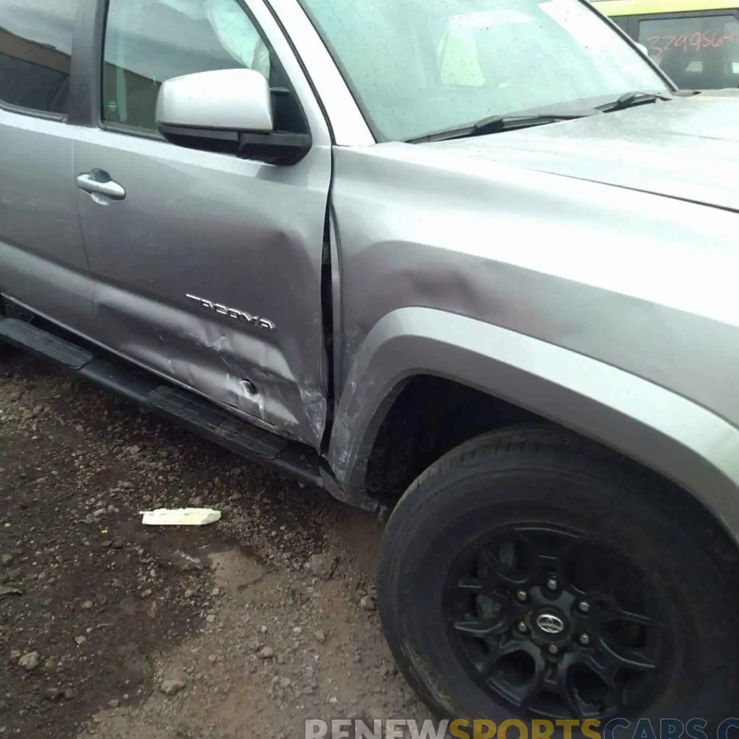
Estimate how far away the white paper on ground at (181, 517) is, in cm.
300.8
